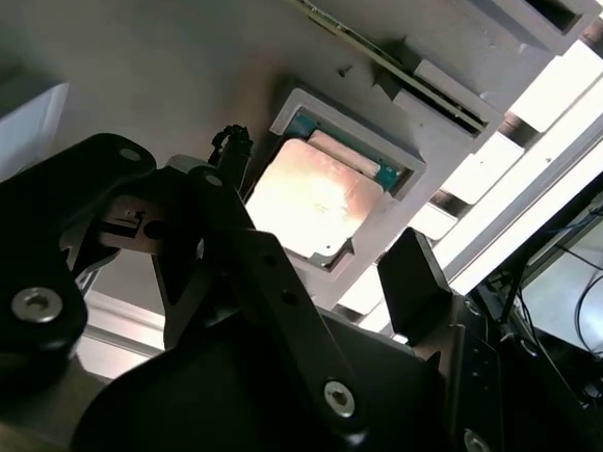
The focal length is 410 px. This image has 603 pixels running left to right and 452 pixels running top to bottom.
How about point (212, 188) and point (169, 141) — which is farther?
point (169, 141)

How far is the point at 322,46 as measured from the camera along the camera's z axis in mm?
137

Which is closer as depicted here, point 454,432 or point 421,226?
point 454,432

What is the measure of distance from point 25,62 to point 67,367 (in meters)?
0.121

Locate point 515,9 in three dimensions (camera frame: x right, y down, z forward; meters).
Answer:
(0.058, -0.059, 0.112)

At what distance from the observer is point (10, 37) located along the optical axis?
13.2 centimetres

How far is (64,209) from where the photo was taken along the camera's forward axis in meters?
0.079

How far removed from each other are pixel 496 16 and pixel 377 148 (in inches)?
2.10

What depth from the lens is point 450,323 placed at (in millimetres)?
107

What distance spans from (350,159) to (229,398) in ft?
0.333

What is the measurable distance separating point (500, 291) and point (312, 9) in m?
1.221

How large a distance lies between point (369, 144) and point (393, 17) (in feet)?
0.137

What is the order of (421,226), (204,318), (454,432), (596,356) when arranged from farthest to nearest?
(596,356) > (421,226) > (204,318) > (454,432)

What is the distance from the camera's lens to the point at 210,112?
14.9cm

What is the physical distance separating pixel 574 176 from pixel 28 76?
0.216 metres

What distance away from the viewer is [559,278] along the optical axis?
1160mm

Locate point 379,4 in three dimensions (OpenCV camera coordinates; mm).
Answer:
(25, -70, 130)

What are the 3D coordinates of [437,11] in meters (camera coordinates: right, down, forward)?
(0.044, -0.069, 0.132)

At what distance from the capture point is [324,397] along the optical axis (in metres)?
0.065

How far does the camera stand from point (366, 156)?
0.149 m

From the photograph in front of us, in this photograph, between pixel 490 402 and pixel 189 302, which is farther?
pixel 189 302

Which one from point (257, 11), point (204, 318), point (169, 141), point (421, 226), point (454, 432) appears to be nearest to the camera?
point (454, 432)

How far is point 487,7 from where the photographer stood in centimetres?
12.2
